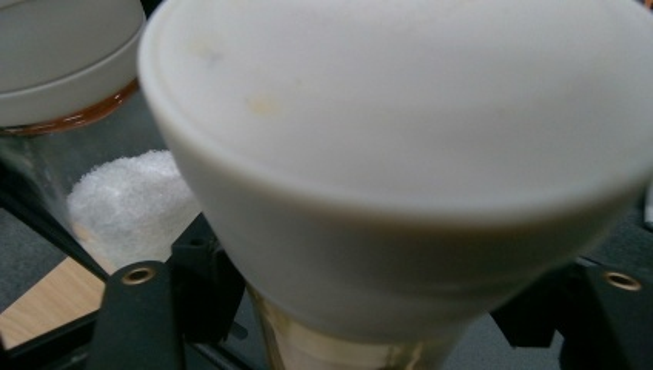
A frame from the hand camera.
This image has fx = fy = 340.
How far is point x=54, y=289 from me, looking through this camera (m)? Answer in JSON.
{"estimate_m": 0.458}
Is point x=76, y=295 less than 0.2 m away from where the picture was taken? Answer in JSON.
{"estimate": false}
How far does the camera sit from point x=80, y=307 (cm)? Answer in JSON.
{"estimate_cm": 44.2}
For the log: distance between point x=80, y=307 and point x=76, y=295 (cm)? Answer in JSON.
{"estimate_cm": 2.2}
